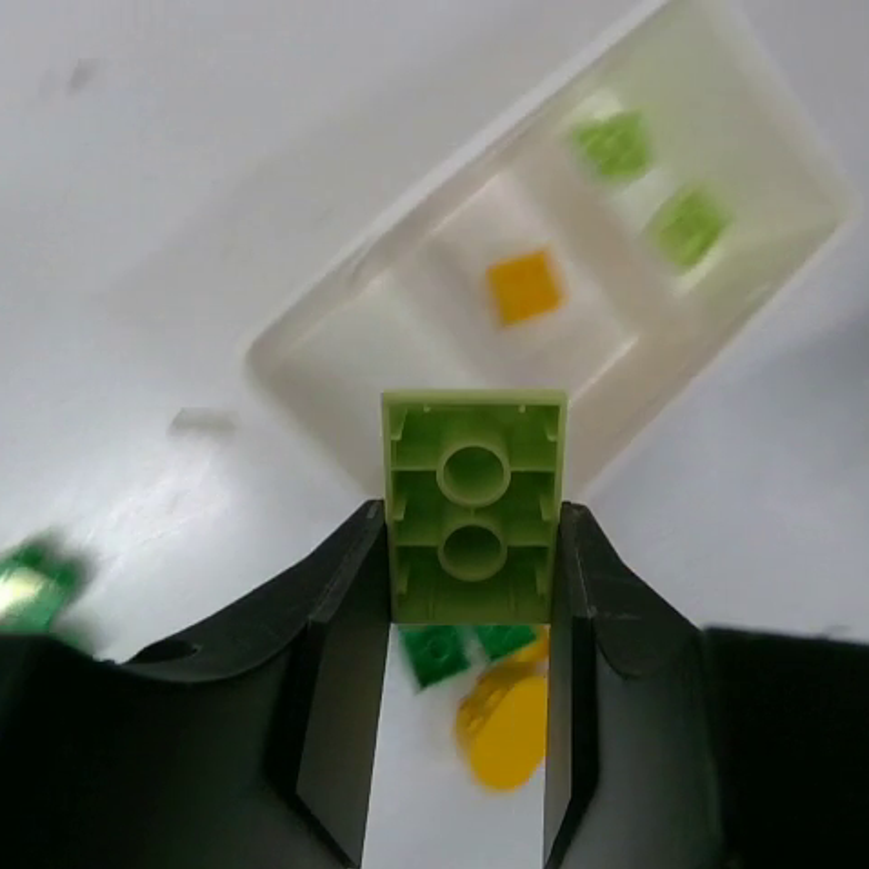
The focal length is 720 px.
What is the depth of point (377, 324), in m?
0.36
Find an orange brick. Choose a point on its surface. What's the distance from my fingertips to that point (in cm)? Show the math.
Where the fingertips would meet: at (456, 523), depth ≈ 14.9 cm
Orange brick: at (524, 286), depth ≈ 36.2 cm
Forward = object depth - fingertip depth = 36.2 - 14.9 = 21.3 cm
Right of the fingertips ≈ 2.6 cm
Down from the fingertips ≈ -9.6 cm
Total distance = √(forward² + right² + down²) = √(21.3² + 2.6² + (-9.6)²) = 23.5 cm
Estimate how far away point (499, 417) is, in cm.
12.9
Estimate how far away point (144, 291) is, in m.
0.33
